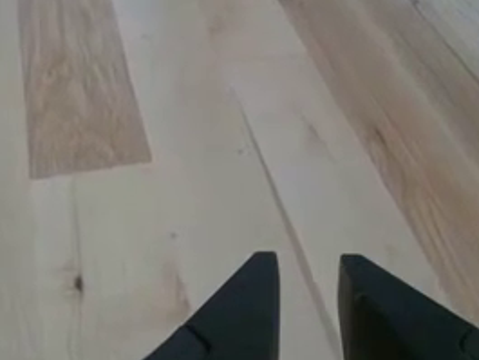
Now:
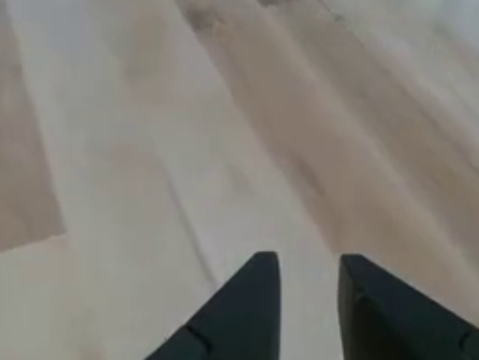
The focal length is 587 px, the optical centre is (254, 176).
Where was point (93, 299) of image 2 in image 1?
[176, 224]
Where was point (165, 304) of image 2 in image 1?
[243, 237]
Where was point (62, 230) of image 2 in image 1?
[148, 159]
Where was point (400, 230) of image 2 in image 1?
[466, 201]
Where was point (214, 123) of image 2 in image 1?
[293, 83]
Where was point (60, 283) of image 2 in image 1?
[146, 206]
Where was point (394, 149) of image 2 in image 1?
[464, 127]
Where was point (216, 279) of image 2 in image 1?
[291, 221]
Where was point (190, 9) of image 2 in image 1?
out of view
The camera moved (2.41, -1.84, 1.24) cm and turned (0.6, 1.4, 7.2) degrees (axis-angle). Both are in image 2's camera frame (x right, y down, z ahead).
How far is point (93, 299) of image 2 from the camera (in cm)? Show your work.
Same point in image 1: (176, 224)
Lens distortion: small
With the camera's turn undone = (176, 224) rotated by (-0.6, -1.4, -7.2) degrees = (168, 241)
Disparity in x = 168 - 93 = 75 px
Pixels from centre = 168 - 254 = -86 px
Depth = (focal length · move right - pixels from centre · move ahead) / disparity = (587 · 2.41 - (-86) · 1.24) / 75 = (1414.67 - (-106.64)) / 75 = 1521.31 / 75 = 20.3 cm
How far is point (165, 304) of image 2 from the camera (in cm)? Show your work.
Same point in image 1: (243, 237)
Lens distortion: small
With the camera's turn undone = (243, 237) rotated by (-0.6, -1.4, -7.2) degrees = (237, 245)
Disparity in x = 237 - 165 = 72 px
Pixels from centre = 237 - 254 = -17 px
Depth = (focal length · move right - pixels from centre · move ahead) / disparity = (587 · 2.41 - (-17) · 1.24) / 72 = (1414.67 - (-21.08)) / 72 = 1435.75 / 72 = 19.9 cm
